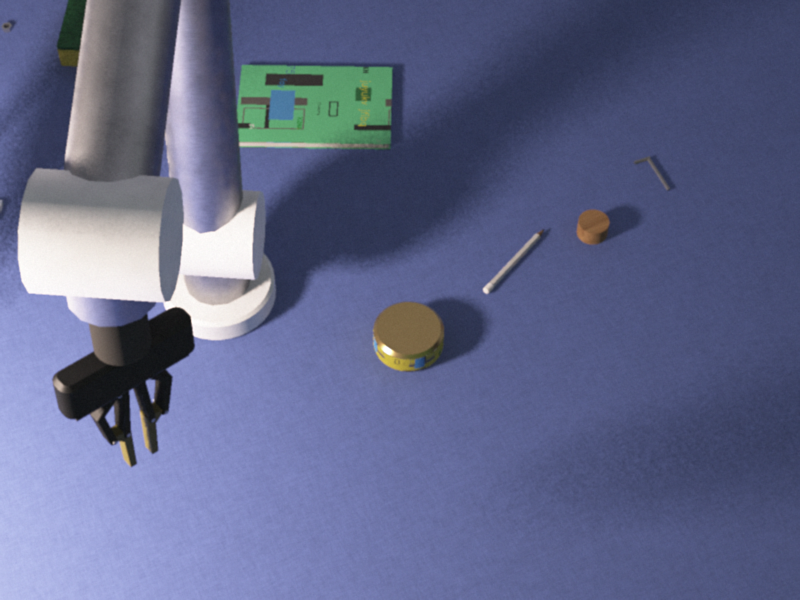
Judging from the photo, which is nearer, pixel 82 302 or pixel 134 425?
pixel 82 302

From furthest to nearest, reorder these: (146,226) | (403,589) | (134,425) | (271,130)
(271,130) → (134,425) → (403,589) → (146,226)

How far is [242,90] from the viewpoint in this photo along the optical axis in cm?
215.4

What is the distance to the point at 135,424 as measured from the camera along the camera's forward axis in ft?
6.08

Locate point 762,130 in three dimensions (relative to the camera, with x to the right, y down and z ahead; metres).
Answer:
(0.489, -0.229, 2.129)

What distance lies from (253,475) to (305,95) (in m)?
0.59

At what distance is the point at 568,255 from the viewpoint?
6.569ft

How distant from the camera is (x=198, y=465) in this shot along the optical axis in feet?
5.97

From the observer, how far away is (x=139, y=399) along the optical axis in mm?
1491

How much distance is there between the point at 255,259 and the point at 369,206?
253 millimetres

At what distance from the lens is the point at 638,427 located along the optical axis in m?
1.85

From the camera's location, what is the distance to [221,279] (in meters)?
1.87

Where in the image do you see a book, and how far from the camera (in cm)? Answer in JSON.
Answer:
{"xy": [315, 107], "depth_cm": 213.6}

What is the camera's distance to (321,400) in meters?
1.87

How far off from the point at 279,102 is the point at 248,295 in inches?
13.54

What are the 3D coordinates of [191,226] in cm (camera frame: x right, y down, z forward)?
(-23.8, -8.4, 180.5)

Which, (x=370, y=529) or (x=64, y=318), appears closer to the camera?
(x=370, y=529)

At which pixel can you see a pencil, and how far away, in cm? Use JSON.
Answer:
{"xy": [512, 262], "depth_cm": 198.5}

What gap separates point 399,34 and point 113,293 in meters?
1.03
